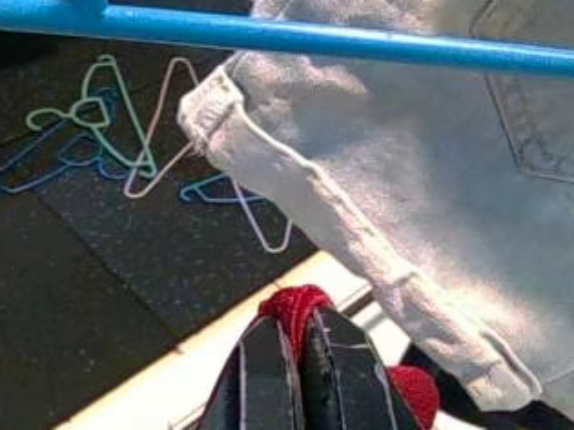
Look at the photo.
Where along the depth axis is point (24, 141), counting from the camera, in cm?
123.1
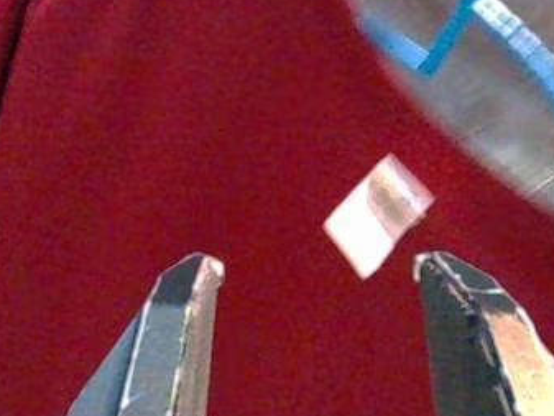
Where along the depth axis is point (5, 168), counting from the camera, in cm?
38.4
